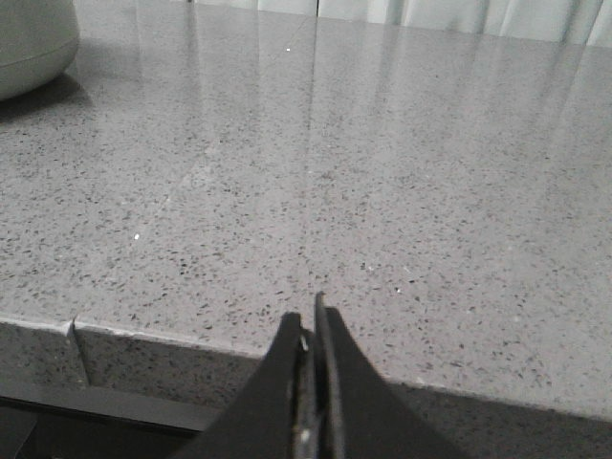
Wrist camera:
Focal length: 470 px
<question>How far back from the lens is the pot at pixel [33, 43] in centimetres? Roughly is fine.</question>
<answer>Roughly 33 cm from the viewpoint.</answer>
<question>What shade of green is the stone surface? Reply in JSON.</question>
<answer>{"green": false, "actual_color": "speckled grey"}</answer>
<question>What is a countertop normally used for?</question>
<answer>It is normally used as a flat work surface for preparing food or setting things down.</answer>
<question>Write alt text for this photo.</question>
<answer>A dark gripper points toward a speckled grey stone countertop with a rounded pale object at the top left.</answer>
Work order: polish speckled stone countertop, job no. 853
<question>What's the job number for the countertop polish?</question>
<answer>Job no. 853</answer>
<question>Report the depth difference of the surface at [35, 288] with respect to the surface at [418, 388]. [centimetres] Roughly is fine.</question>
<answer>About 3 cm.</answer>
